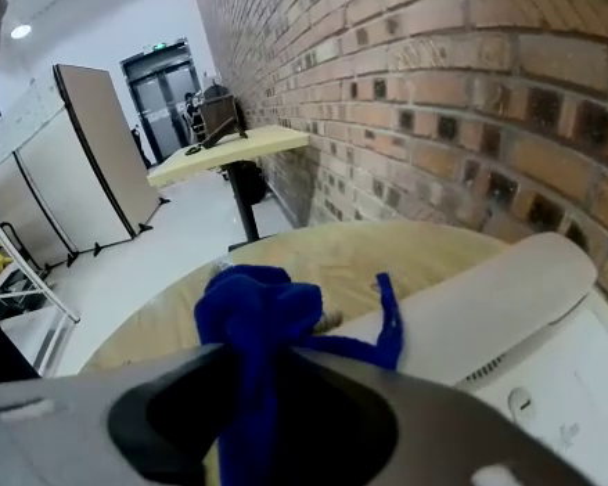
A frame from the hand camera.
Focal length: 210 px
The camera is separated from the spot at pixel <403, 89> by 0.349 meters.
Comparing how far the spot at pixel <309, 231> and the spot at pixel <233, 100> are from the camera, the nearer is the spot at pixel <309, 231>.
Of the two, the spot at pixel <280, 67> and the spot at pixel <200, 105>, the one nearest the camera is the spot at pixel <280, 67>.
In this image, the depth of the spot at pixel <197, 213> is roughly 1.969 meters.
The scene depth at the spot at pixel <96, 121> is 1.190 meters.
The spot at pixel <233, 100> and the spot at pixel <96, 121> are 1.566 meters apart.
The 3D distance between the spot at pixel <403, 89> and the spot at pixel <197, 213> comes to 2.081 meters.
